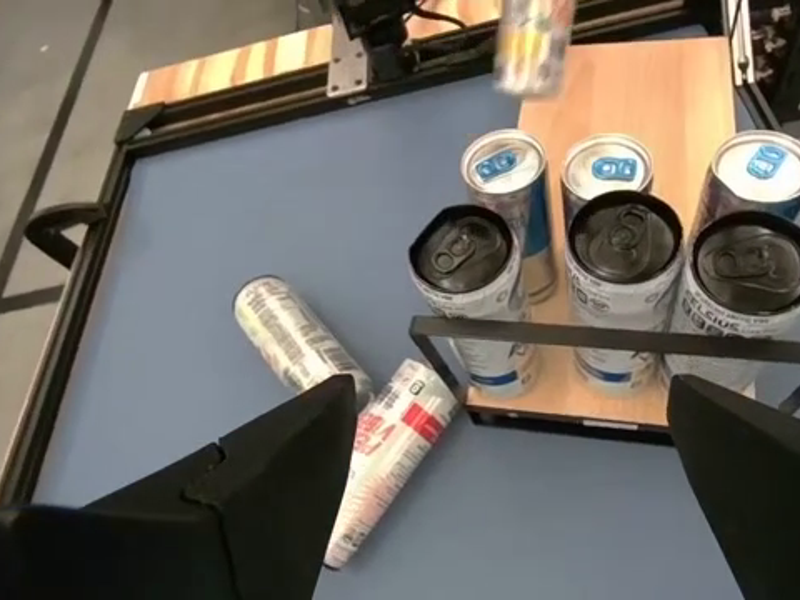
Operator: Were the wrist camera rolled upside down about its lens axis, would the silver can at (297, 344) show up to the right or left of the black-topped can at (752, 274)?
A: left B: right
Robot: B
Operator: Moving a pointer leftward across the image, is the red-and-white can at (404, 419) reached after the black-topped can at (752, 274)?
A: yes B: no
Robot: A
